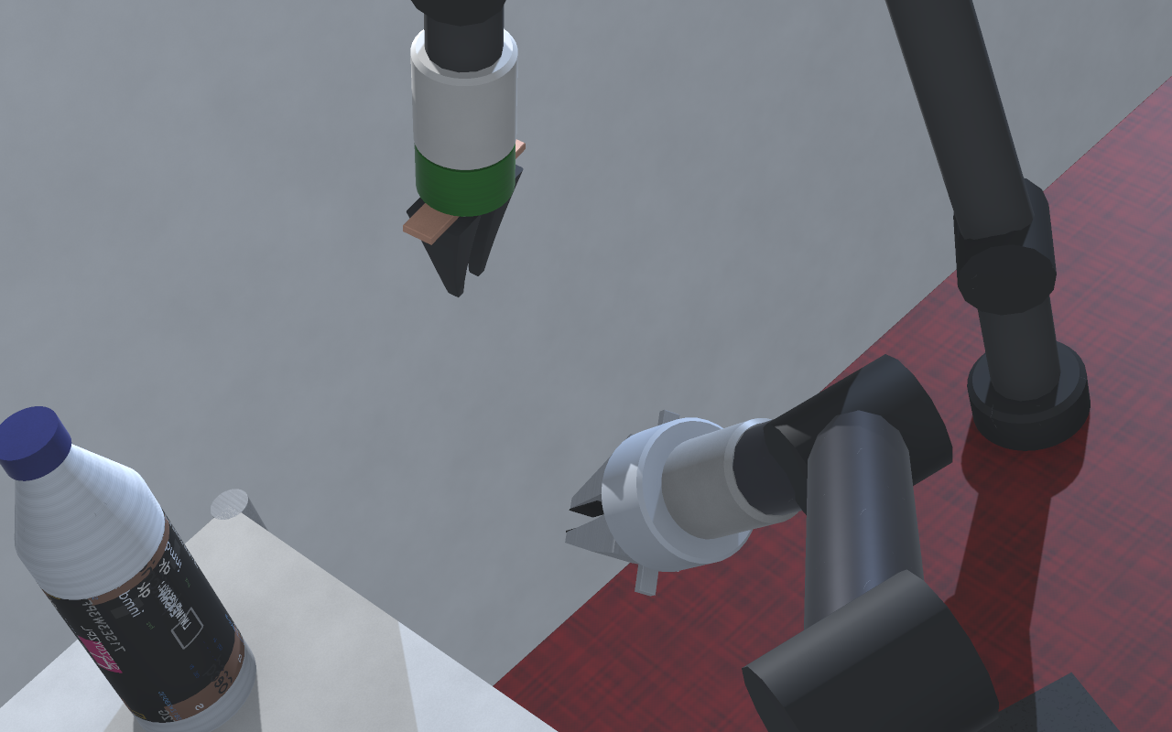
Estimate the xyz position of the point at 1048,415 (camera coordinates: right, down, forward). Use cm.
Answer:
(29.8, 3.2, 132.0)

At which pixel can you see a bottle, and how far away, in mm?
[123, 579], 872 mm

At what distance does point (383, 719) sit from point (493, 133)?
0.404 meters

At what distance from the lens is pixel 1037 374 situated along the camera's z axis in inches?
51.77

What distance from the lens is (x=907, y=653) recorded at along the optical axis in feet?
2.304

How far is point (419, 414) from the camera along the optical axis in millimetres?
1560

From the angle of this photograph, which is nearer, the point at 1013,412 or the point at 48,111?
the point at 48,111

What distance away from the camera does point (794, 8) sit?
1650mm

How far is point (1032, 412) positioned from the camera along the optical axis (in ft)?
4.337

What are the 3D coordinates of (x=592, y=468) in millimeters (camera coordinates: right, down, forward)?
(6, 86, 1721)

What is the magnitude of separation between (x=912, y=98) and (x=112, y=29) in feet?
2.619

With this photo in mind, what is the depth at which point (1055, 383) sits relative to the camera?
1.331 m

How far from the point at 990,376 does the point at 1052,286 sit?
11.8cm

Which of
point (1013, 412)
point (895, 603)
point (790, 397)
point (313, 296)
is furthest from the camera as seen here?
point (790, 397)

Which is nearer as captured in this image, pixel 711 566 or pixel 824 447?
pixel 824 447

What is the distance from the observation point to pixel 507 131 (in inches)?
47.52

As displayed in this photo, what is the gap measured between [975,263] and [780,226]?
0.526 metres

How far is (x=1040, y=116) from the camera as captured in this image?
194.3cm
